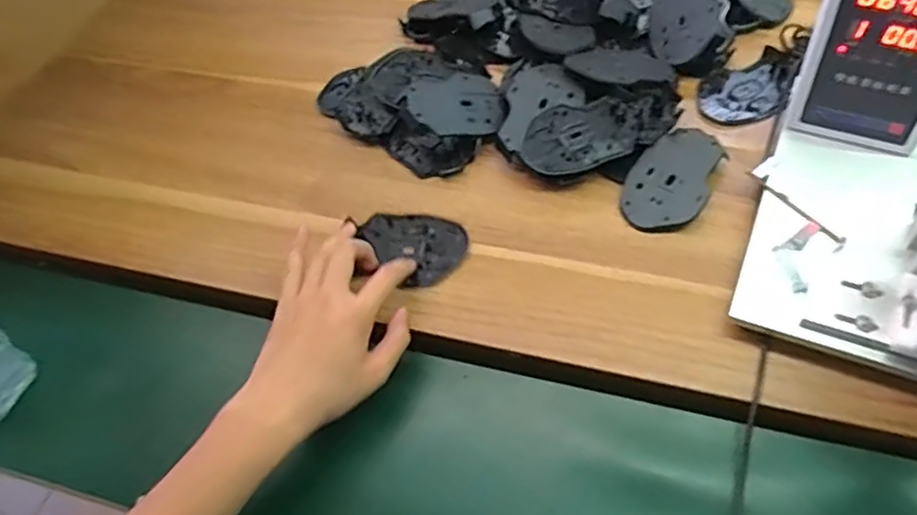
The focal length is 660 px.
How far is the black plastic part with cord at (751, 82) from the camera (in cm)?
66.8
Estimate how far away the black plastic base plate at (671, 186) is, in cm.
58.7
